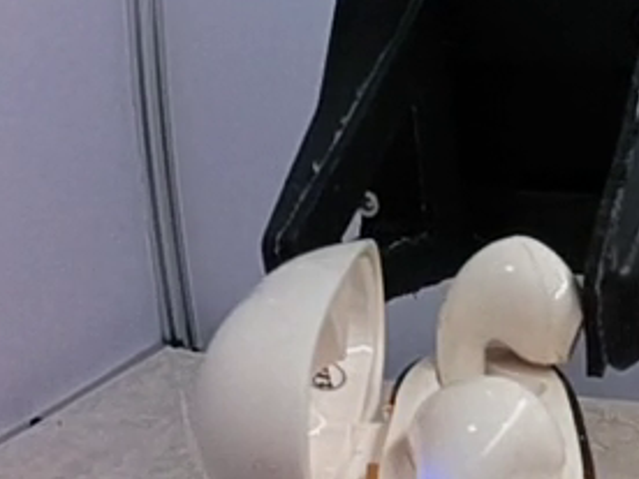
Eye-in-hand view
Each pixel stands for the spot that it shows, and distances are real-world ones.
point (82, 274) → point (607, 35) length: 793 millimetres.
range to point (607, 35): 149 millimetres.
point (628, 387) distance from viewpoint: 781 millimetres.
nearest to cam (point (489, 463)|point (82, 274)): Point (489, 463).
